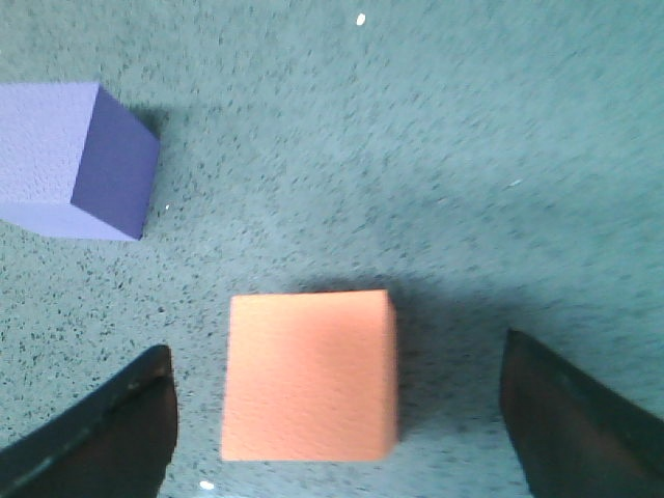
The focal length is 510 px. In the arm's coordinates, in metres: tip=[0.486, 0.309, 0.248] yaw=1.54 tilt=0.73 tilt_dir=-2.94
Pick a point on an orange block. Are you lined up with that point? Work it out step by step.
Orange block: pixel (312, 370)
Spot straight below the gripper: (379, 393)
Offset right in the picture: about -0.024 m
Offset up in the picture: about 0.008 m
Picture right, in the arm's axes = (cos(yaw), sin(yaw)) = (cos(1.54), sin(1.54)) = (0.031, 1.000)
Picture up, in the arm's axes = (-sin(yaw), cos(yaw)) = (-1.000, 0.031)
Move = offset right * picture right + offset up * picture up = -0.024 * (0.031, 1.000) + 0.008 * (-1.000, 0.031) = (-0.009, -0.024) m
Goal = tip + move = (0.486, 0.309) + (-0.009, -0.024) = (0.477, 0.285) m
Length of the move = sqrt((-0.009)^2 + (-0.024)^2) = 0.026 m
Lined up (within 0.02 m)? 0.026 >= 0.02, so no
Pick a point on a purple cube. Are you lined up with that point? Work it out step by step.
Purple cube: pixel (77, 156)
Spot straight below the gripper: (379, 393)
Offset right in the picture: about -0.128 m
Offset up in the picture: about 0.104 m
Picture right, in the arm's axes = (cos(yaw), sin(yaw)) = (cos(1.54), sin(1.54)) = (0.031, 1.000)
Picture up, in the arm's axes = (-sin(yaw), cos(yaw)) = (-1.000, 0.031)
Move = offset right * picture right + offset up * picture up = -0.128 * (0.031, 1.000) + 0.104 * (-1.000, 0.031) = (-0.108, -0.125) m
Goal = tip + move = (0.486, 0.309) + (-0.108, -0.125) = (0.378, 0.184) m
Length of the move = sqrt((-0.108)^2 + (-0.125)^2) = 0.165 m
Lined up (within 0.02 m)? 0.165 >= 0.02, so no
